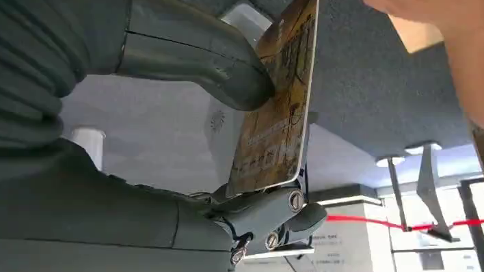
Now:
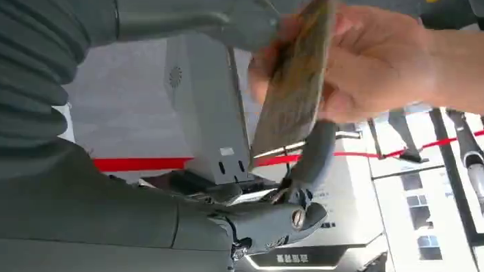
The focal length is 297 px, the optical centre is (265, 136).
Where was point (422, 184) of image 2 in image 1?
[443, 265]
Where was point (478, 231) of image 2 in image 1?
out of view
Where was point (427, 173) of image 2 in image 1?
[450, 253]
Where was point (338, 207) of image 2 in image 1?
out of view
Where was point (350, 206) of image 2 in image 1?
out of view
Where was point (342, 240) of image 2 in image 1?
out of view
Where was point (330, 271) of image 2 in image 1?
out of view
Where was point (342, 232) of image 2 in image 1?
out of view
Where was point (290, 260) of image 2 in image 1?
out of view
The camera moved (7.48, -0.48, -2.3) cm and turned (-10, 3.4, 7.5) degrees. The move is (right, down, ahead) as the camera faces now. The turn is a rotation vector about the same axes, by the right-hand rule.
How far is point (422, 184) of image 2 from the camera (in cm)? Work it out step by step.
Match in image 1: (443, 265)
Lens distortion: small
Without the rotation = (443, 265) rotated by (10, -3.4, -7.5) degrees = (422, 183)
Disparity in y = 183 - 184 = -1 px, too small to triangulate
Depth: about 473.4 cm
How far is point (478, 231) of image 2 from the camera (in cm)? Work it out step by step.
Match in image 1: out of view, so can't triangulate
Depth: about 426.3 cm
